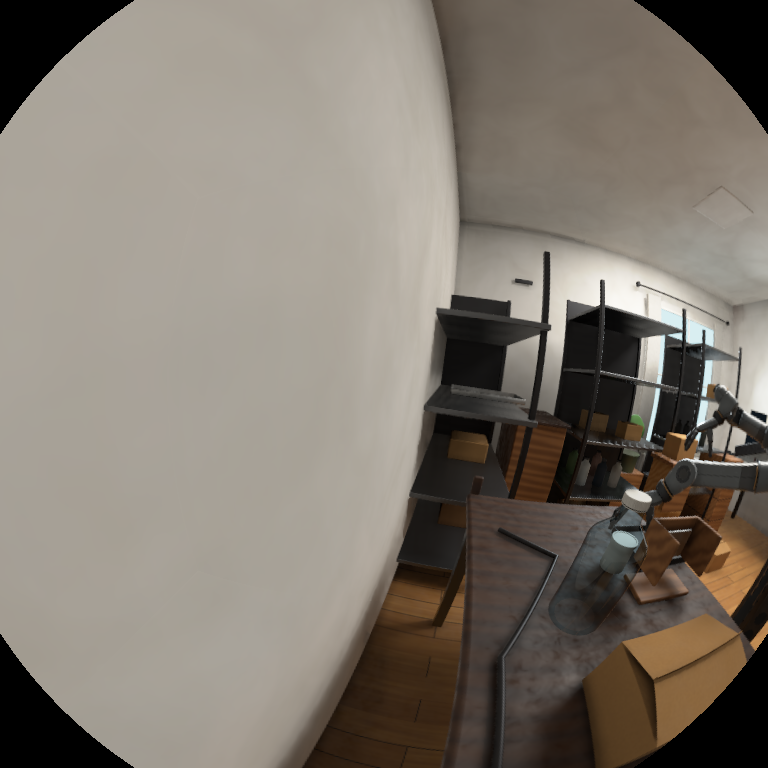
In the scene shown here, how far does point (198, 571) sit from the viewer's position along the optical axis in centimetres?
11.3

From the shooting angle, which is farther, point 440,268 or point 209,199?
point 440,268

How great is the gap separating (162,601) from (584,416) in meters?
2.45

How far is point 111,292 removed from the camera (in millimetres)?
64

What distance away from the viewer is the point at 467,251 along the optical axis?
2.70 metres

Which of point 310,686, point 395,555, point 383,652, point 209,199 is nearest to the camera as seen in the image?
point 209,199

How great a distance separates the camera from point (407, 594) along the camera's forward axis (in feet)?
3.97

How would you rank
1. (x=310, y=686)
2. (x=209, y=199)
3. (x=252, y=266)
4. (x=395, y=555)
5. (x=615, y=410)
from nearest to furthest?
(x=209, y=199) → (x=252, y=266) → (x=310, y=686) → (x=395, y=555) → (x=615, y=410)

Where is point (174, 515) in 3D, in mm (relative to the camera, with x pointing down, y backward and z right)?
(68, -102, -108)

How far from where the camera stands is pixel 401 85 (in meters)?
0.28

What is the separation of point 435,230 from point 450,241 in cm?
84.8

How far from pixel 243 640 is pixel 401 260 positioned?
57.4 centimetres

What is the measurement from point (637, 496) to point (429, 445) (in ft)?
5.59

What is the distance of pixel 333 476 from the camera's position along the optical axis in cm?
31.2

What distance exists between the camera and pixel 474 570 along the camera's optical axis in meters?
0.56

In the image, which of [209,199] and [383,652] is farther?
[383,652]

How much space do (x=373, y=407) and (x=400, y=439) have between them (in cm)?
32.6

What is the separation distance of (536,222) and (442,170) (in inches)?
83.21

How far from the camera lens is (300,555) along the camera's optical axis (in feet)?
0.80

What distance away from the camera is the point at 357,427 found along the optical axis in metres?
0.37

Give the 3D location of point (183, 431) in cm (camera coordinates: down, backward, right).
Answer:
(2.4, -11.1, -10.0)

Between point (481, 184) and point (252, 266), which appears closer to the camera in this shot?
point (252, 266)

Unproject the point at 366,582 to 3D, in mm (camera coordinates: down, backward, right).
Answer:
(534, -609, -47)
